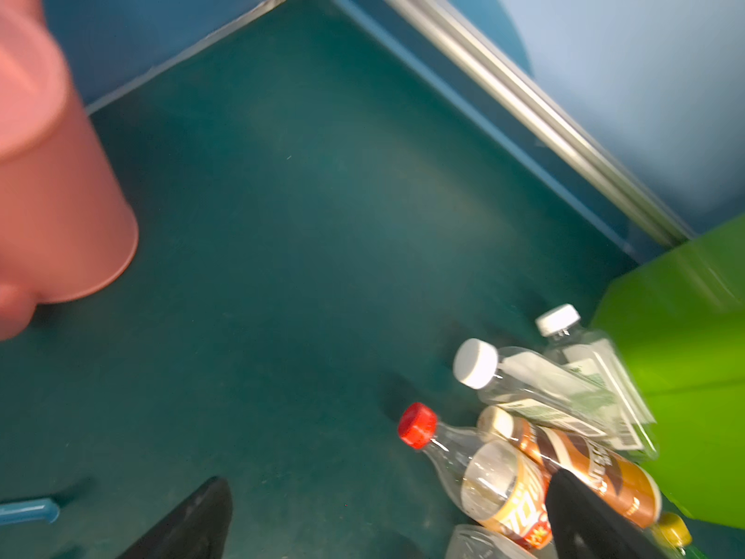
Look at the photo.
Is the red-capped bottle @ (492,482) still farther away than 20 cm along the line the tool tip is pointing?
no
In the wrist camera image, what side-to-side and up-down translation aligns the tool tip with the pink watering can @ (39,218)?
left by 16.0 cm and up by 5.7 cm
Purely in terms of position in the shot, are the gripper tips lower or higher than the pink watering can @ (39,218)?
lower
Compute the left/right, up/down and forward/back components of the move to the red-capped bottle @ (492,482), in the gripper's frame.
right by 8.1 cm, down by 11.9 cm and forward by 8.6 cm
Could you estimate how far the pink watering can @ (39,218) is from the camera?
14.7 cm
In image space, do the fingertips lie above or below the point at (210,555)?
above
